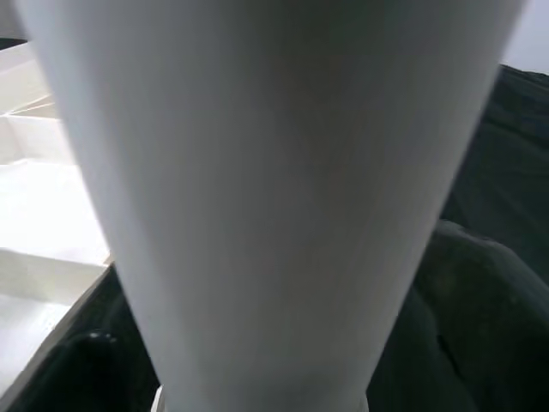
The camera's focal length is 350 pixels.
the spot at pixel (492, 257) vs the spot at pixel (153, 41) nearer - The spot at pixel (153, 41)
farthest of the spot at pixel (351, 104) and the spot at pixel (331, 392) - The spot at pixel (331, 392)
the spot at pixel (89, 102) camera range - 0.04 m
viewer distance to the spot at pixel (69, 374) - 0.06 m
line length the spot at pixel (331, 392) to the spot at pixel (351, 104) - 0.05 m
